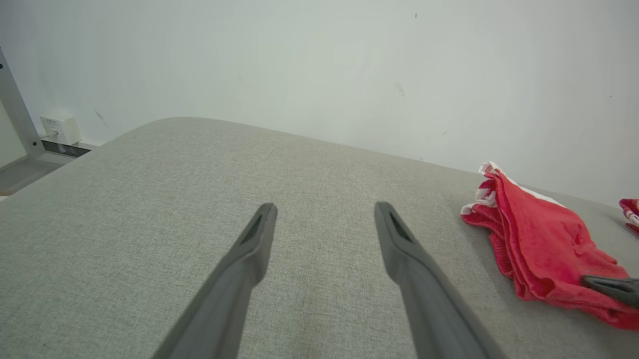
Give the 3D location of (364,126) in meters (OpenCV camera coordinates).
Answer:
(0.126, -0.125, 0.683)

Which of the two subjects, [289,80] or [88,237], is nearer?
[88,237]

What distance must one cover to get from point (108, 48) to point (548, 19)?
1.09 meters

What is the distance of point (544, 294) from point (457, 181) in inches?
7.83

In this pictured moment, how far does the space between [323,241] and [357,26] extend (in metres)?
0.52

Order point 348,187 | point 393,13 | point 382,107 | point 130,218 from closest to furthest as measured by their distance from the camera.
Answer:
point 130,218, point 348,187, point 393,13, point 382,107

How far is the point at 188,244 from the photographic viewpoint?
7.93 inches

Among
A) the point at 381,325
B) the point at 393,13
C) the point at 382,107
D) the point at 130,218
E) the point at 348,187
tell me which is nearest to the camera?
the point at 381,325

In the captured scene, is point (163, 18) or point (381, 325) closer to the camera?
point (381, 325)

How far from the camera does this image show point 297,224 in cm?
23.6

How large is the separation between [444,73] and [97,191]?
0.69m

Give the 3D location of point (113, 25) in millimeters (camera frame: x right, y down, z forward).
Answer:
(-531, -377, 601)

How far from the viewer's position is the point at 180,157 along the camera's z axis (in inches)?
12.19

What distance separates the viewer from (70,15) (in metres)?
0.60

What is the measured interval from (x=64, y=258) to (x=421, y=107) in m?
0.70

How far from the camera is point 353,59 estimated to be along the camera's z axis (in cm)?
59.3

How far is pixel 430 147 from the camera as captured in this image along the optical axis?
707mm

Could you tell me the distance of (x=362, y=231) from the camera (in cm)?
24.1

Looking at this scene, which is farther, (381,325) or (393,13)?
(393,13)

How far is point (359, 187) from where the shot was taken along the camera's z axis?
305 millimetres

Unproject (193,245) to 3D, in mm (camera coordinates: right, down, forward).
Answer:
(-105, 62, 202)

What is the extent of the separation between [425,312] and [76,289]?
224 millimetres

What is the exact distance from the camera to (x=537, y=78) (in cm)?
58.3
